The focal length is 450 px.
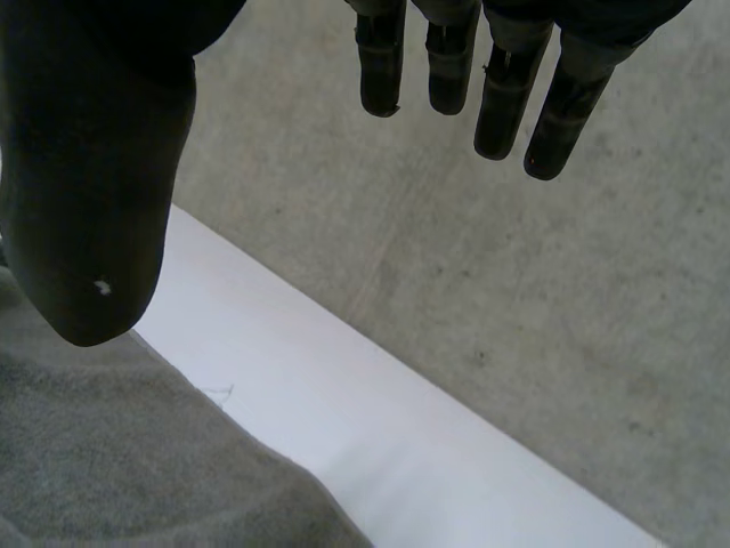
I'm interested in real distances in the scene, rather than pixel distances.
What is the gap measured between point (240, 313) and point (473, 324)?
33.4 cm

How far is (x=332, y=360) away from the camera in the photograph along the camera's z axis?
0.625m

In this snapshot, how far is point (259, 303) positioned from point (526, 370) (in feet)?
1.301

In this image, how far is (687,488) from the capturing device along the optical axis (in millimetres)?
531

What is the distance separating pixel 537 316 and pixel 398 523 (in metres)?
0.319

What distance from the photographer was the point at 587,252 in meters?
0.574

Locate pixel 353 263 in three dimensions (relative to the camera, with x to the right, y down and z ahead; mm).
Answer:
(-13, -11, 729)

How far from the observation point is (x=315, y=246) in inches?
29.91

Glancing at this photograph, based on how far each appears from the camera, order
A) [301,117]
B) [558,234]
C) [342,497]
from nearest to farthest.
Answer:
[342,497], [558,234], [301,117]

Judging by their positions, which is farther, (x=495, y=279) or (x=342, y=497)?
(x=495, y=279)

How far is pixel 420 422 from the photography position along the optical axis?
0.578 meters

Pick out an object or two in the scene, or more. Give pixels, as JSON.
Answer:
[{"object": "towel", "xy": [127, 457]}]

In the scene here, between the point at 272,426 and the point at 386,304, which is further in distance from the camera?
the point at 386,304

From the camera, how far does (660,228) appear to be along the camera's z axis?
1.762 feet

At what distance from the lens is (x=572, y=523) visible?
0.520 meters

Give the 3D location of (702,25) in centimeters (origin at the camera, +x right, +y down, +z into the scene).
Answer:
(39.3, -28.2, 51.4)

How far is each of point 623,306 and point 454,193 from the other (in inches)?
10.42

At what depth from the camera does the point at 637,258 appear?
1.801 feet
